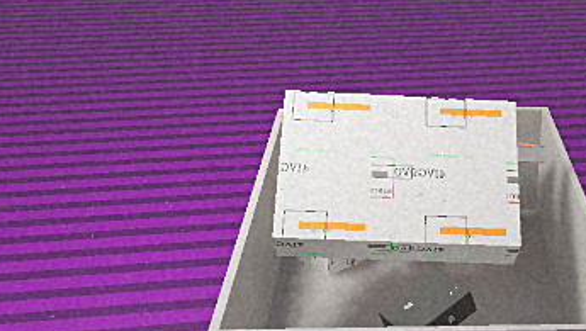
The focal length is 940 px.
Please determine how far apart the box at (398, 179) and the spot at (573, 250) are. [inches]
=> 9.4
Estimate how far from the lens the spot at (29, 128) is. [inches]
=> 73.9
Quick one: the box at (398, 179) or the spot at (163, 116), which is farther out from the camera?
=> spot at (163, 116)
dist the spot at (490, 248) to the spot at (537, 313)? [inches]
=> 6.6
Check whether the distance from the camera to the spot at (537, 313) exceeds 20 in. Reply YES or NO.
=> YES
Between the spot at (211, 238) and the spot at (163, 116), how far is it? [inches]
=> 21.4
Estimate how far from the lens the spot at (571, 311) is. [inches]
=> 44.6
